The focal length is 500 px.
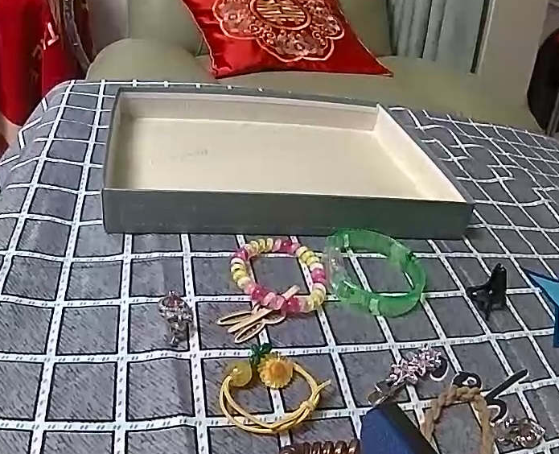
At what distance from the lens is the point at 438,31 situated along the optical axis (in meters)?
1.35

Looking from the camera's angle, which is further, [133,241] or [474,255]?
[474,255]

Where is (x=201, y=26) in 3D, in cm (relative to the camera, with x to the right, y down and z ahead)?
(-16.4, -47.6, 110.6)

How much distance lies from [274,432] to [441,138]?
0.48m

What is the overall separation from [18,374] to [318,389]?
0.504 feet

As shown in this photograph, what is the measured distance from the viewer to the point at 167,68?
0.85 meters

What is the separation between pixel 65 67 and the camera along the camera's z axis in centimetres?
87.6

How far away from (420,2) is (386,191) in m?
1.20

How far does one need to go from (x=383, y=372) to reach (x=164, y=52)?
836 millimetres

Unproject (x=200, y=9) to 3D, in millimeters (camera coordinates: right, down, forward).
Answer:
(-165, -526, 1108)

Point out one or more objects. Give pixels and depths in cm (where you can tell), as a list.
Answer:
- empty grey tray (285, 220): 35.1 cm
- pastel bead bracelet (277, 264)
- yellow hair tie (269, 395)
- green bangle (377, 262)

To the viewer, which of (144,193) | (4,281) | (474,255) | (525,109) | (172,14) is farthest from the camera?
(172,14)

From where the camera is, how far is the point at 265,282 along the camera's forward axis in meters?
0.31

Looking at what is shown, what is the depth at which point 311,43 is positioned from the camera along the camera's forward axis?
106.4 cm

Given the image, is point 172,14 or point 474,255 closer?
point 474,255

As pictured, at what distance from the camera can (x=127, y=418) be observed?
21.4cm

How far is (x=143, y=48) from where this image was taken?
0.91m

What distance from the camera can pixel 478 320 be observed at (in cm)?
32.1
